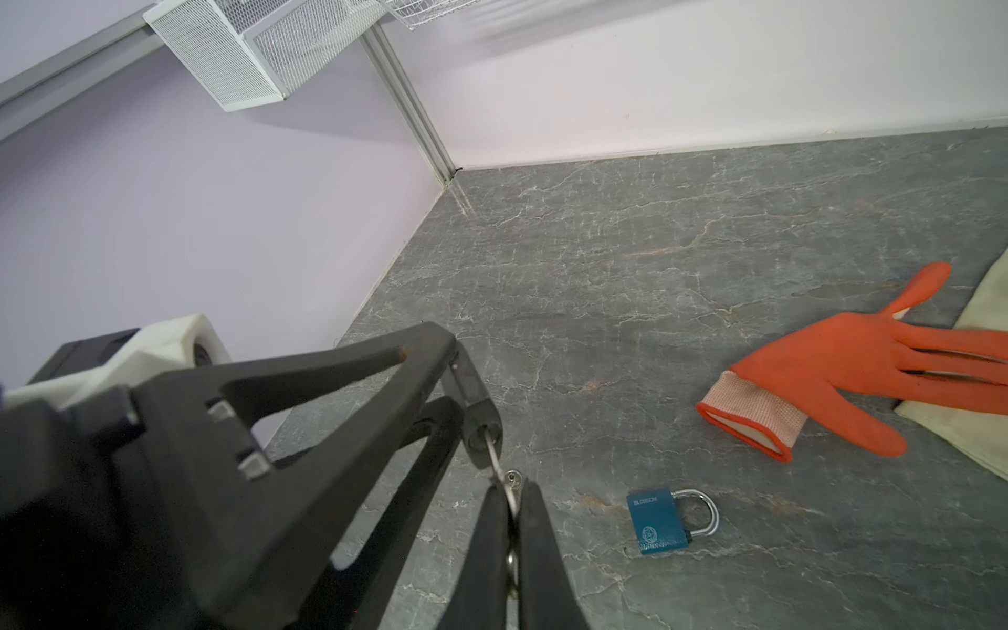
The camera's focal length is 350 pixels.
Q1. Going by the image alone, is the orange glove on the right or the left of the blue padlock?
A1. Right

Q2. Image question: is the blue padlock up or down from the orange glove?
A2. Down

